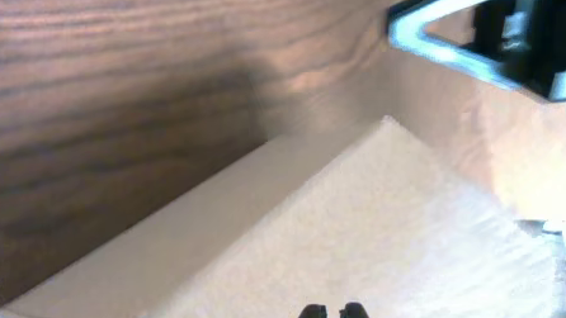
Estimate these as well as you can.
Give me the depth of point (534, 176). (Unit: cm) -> Roughly 85.9 centimetres.
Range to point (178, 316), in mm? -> I'd say 123 millimetres.
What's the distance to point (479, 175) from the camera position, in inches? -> Looks like 32.2 inches.
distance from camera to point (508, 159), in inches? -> 34.5 inches.
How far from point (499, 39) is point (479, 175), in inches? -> Estimated: 26.9 inches.
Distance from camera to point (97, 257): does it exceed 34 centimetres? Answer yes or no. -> no
